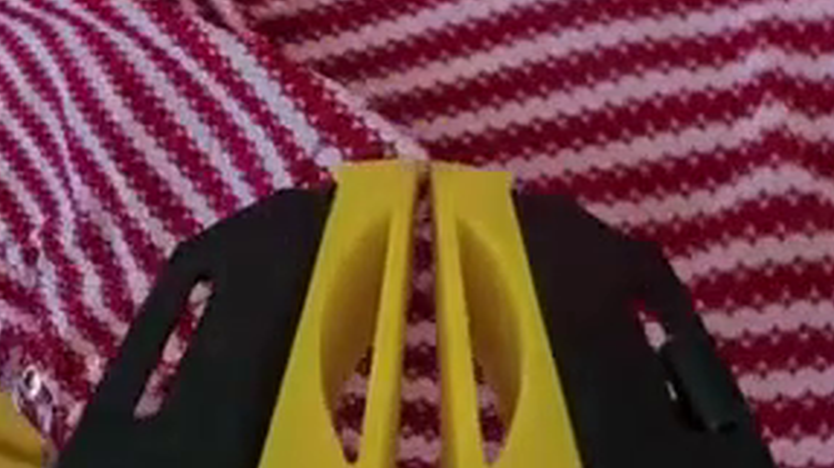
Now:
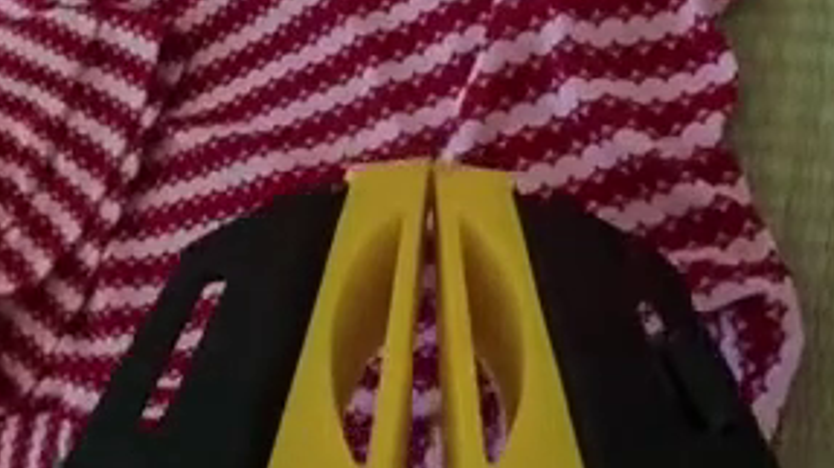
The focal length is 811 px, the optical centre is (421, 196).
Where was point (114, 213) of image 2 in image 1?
hidden
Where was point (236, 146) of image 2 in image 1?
hidden
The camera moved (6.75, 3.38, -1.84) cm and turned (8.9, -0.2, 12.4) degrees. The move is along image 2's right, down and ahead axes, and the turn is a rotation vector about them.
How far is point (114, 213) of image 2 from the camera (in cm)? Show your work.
In image 1: hidden, so can't triangulate
Depth by eye ~ 21.6 cm
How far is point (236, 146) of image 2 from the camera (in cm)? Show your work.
In image 1: hidden, so can't triangulate
Depth by eye ~ 20.2 cm
